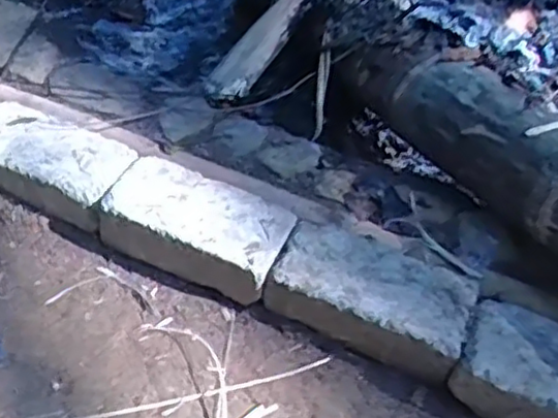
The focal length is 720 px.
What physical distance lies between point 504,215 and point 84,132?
1.677 ft

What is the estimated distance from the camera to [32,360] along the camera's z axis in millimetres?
741

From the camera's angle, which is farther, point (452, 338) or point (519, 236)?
point (519, 236)

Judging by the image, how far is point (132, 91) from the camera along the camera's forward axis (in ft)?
3.26

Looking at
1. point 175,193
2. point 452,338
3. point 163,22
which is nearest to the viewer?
point 452,338

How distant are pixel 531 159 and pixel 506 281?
5.46 inches

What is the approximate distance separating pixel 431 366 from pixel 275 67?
52.4 cm

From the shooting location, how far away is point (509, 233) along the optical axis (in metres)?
0.85

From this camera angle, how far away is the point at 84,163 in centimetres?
84.3

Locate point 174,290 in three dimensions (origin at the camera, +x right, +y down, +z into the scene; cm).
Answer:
(-12.2, 9.4, 82.1)

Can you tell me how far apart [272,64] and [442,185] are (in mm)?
323

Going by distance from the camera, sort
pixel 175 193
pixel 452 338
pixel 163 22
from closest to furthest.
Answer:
pixel 452 338
pixel 175 193
pixel 163 22

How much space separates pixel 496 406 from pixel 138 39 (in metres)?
0.81

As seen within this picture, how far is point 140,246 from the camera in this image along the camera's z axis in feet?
2.72

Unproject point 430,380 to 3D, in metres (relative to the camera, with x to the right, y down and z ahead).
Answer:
(0.156, 0.179, 0.774)

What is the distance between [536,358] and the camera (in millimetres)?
742

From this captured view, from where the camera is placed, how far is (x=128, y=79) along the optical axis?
3.309 feet

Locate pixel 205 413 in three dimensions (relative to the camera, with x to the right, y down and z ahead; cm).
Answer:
(-7.6, 20.9, 72.9)

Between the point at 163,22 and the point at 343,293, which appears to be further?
the point at 163,22

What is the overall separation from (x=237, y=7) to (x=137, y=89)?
1.053 feet

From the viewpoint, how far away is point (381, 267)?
2.656 ft

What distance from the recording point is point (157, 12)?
1.27m
